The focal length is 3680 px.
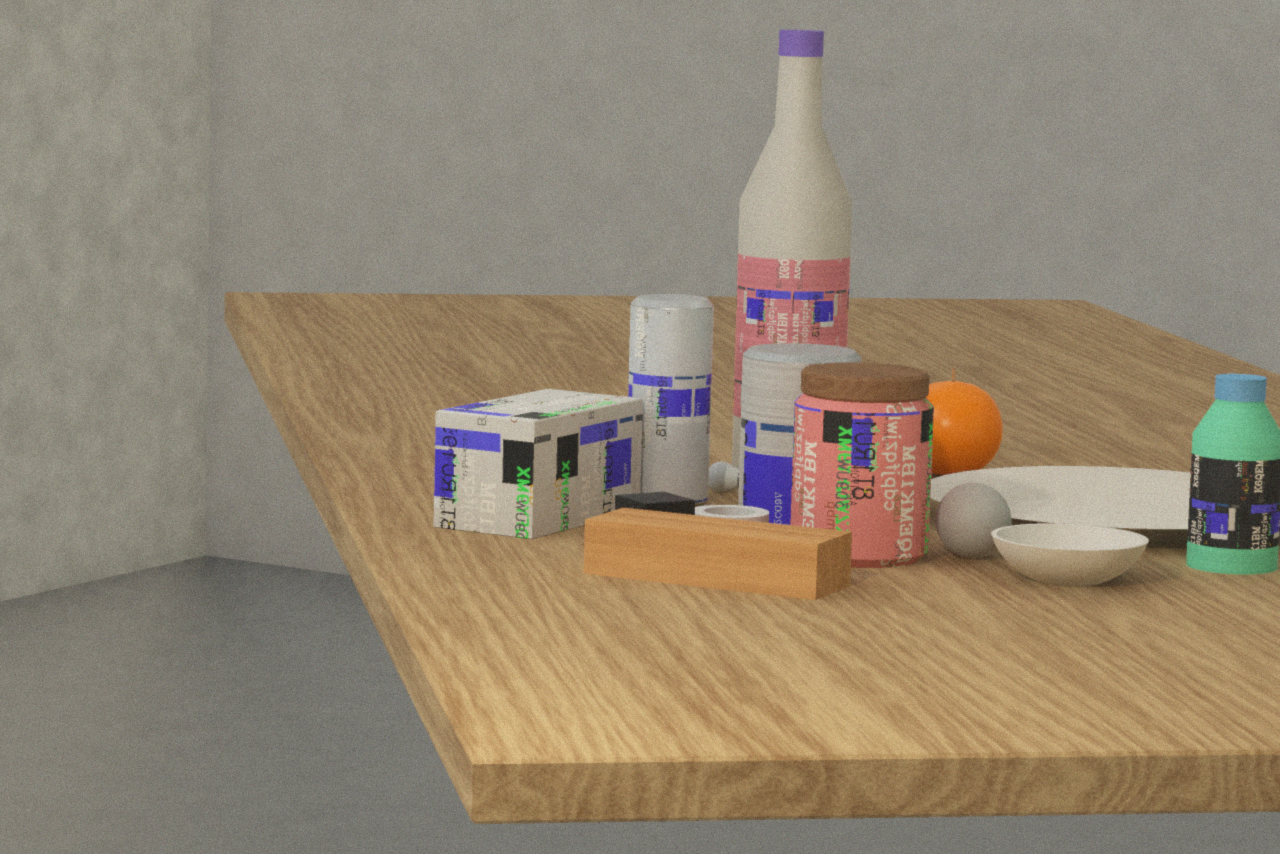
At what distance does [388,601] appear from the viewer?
2.024 m

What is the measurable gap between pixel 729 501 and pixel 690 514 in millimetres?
217

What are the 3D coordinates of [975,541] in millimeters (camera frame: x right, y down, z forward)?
(199, 68, 2181)

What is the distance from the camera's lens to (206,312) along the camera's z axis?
19.931 feet

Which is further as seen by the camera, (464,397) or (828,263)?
(464,397)

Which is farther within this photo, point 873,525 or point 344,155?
point 344,155

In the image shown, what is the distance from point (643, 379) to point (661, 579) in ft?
0.880

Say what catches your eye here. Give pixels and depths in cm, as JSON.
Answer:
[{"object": "bulb", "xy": [723, 477], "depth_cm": 241.1}, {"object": "box", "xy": [535, 461], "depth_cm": 222.0}]

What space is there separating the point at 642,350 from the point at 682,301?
40 millimetres

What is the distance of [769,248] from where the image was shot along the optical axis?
8.073 feet

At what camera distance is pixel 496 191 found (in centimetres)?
576.8

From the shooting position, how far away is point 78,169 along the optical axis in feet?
18.877

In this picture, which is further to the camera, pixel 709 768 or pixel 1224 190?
pixel 1224 190

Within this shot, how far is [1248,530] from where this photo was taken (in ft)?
7.115

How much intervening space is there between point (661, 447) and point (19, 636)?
3.240 meters

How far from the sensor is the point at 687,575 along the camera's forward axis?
2088 millimetres

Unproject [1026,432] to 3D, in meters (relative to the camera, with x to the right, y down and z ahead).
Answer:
(0.288, 0.004, 2.747)

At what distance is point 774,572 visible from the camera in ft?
6.770
